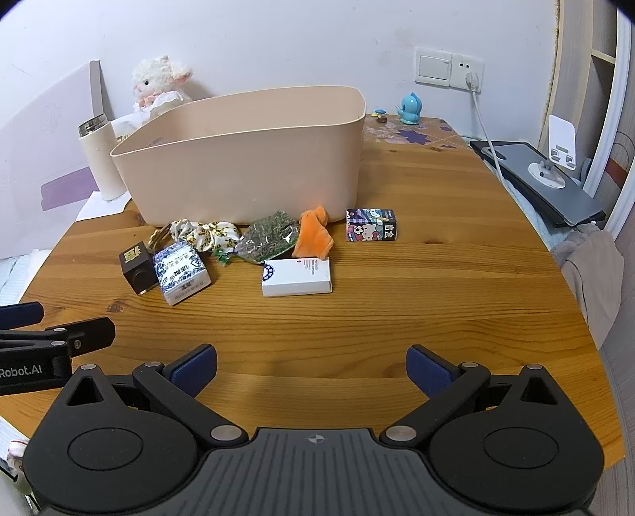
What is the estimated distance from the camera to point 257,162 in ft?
0.83

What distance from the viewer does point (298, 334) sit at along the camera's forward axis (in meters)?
0.23

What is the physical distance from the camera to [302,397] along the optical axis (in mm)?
195

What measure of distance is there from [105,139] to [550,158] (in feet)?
2.63

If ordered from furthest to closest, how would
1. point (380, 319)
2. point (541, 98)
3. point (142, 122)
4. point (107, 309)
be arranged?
point (541, 98), point (142, 122), point (107, 309), point (380, 319)

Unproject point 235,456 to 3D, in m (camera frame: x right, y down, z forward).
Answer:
(-0.016, 0.035, 0.049)

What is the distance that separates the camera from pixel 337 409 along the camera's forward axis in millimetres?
187

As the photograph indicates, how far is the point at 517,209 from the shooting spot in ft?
1.11

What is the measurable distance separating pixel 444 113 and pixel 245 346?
27.36 inches

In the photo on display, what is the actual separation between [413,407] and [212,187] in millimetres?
268

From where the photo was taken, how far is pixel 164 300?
0.26 meters

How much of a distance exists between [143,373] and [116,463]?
43mm

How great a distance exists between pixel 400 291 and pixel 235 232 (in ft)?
0.59

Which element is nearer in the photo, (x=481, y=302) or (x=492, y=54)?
(x=481, y=302)

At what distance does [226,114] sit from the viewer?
0.40 meters

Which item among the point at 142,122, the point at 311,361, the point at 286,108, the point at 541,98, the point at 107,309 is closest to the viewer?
the point at 311,361

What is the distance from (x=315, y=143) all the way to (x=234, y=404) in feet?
0.72

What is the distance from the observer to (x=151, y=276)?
10.47 inches

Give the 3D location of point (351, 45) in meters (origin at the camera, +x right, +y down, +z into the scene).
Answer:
(0.074, -0.506, 0.495)

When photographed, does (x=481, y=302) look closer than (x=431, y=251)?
Yes

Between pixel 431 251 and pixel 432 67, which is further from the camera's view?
pixel 432 67

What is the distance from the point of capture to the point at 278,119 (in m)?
0.40

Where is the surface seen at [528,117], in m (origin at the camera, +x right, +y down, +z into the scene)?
(0.566, -0.432, 0.556)
